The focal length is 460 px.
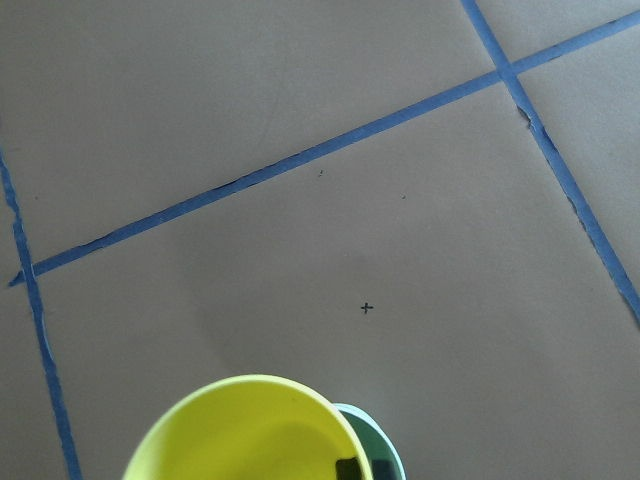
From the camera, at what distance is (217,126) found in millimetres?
368

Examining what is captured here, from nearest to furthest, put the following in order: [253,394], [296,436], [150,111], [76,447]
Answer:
[253,394] → [296,436] → [76,447] → [150,111]

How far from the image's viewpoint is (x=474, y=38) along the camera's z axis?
35.8 cm

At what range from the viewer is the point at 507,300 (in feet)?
1.04

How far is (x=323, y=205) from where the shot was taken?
0.34 m

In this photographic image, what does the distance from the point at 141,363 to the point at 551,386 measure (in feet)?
0.93

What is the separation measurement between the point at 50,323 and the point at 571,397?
0.38 m

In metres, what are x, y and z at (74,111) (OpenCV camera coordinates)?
(-0.206, -0.106, 0.386)

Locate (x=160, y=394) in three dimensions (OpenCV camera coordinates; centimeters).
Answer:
(-11.5, 11.2, 33.1)

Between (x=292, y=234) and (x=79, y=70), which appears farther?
(x=79, y=70)

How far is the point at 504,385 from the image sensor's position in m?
0.31

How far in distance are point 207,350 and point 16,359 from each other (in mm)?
150

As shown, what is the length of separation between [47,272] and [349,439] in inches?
11.62

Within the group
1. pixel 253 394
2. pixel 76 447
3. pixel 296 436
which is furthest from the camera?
pixel 76 447

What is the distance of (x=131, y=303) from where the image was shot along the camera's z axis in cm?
34.7

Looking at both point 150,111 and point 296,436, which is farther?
point 150,111

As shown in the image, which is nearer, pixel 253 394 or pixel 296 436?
pixel 253 394

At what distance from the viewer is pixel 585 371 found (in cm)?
30.2

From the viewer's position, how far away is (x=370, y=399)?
0.31 meters

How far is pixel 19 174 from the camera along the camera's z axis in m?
0.38

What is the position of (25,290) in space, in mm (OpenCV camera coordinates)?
(-230, 41, 359)

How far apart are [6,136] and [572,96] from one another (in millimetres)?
454

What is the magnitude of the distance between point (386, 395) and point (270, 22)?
305mm
